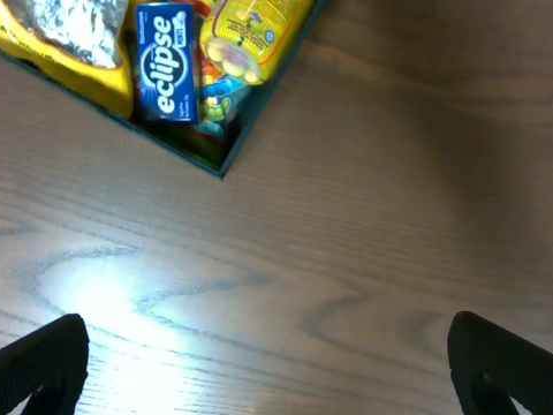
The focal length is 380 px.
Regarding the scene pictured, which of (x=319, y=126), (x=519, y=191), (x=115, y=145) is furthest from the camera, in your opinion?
(x=519, y=191)

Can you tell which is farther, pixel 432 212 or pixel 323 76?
pixel 432 212

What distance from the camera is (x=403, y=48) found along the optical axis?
1.055 ft

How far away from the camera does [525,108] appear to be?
341 millimetres

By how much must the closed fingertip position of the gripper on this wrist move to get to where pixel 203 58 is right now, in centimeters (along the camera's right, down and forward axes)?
(-4.8, -14.0, 16.7)

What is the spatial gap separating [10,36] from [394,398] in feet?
1.34

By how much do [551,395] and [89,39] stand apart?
26.9 cm

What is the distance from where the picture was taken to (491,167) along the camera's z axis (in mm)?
341

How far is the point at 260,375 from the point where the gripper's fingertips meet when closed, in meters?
0.26

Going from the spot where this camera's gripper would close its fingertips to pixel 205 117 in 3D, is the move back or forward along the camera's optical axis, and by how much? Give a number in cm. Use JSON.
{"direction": "forward", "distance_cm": 18.2}

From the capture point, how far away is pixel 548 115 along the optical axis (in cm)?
34.4

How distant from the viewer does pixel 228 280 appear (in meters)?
0.32

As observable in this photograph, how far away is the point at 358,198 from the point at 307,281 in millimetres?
85

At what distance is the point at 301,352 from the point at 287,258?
0.09 metres

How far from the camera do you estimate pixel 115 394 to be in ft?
1.02

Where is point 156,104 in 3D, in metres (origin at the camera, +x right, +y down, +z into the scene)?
(-0.083, -0.071, 0.252)

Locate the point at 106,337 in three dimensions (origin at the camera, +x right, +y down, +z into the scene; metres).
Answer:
(-0.142, 0.108, 0.305)

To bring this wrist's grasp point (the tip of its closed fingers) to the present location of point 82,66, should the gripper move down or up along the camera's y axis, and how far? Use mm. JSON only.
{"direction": "up", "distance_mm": 125}

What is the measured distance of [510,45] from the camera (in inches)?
13.16

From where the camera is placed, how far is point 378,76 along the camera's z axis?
32.0cm

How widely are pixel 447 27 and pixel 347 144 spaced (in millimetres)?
135

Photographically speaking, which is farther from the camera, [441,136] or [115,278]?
[441,136]

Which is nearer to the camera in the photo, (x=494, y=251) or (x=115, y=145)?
(x=115, y=145)

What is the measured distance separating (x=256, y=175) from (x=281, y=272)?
0.09m

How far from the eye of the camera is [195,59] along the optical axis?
0.847 ft

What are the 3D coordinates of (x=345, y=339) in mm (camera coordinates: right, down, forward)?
(61, 117, 334)

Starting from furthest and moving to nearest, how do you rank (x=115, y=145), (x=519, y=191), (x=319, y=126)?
(x=519, y=191) > (x=319, y=126) > (x=115, y=145)
